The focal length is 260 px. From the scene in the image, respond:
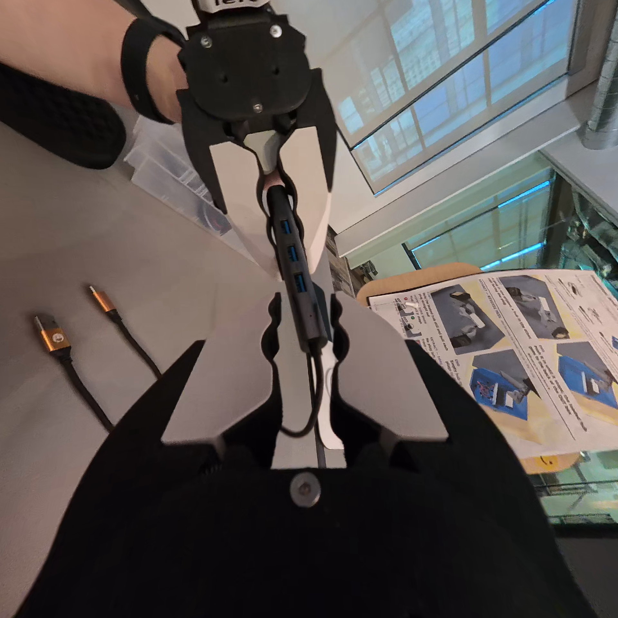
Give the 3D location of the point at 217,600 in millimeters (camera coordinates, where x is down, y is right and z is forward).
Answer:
(43, -13, 38)

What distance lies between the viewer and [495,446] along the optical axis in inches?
2.42

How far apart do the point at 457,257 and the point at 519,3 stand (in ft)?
10.473

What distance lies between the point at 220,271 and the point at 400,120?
124.74 inches

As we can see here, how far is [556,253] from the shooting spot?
4.697 m

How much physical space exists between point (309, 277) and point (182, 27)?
2924mm

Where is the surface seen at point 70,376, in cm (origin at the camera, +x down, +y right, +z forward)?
(5.4, -19.1, 20.7)

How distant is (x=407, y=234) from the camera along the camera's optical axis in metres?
3.513

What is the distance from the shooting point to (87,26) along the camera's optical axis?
197 millimetres

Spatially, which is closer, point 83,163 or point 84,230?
point 84,230

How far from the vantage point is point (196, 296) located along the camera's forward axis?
0.345m

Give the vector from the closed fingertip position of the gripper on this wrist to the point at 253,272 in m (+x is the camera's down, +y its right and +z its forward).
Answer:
(-0.059, -0.100, 0.329)

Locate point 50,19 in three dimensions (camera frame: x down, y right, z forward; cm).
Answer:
(-21.7, -19.3, 19.4)

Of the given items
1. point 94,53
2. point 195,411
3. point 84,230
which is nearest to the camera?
point 195,411

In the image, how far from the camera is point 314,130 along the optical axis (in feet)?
0.537

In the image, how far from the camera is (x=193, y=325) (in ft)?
1.065

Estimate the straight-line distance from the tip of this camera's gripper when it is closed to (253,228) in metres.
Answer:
0.061

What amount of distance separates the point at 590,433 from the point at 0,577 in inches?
22.15

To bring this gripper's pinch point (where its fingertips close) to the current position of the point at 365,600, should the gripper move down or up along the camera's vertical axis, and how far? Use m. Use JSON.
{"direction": "down", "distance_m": 0.050}

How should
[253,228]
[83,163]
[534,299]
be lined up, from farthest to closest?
[534,299]
[83,163]
[253,228]

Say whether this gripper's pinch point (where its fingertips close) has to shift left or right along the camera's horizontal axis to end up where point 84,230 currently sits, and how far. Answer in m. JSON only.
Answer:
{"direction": "left", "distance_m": 0.226}

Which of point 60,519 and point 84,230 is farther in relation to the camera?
point 84,230

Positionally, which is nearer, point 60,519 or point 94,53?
point 60,519

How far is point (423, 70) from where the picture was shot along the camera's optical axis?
2384 millimetres

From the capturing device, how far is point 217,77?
15.0 cm

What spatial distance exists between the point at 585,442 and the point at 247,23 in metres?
0.532

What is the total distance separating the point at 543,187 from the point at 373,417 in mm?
5095
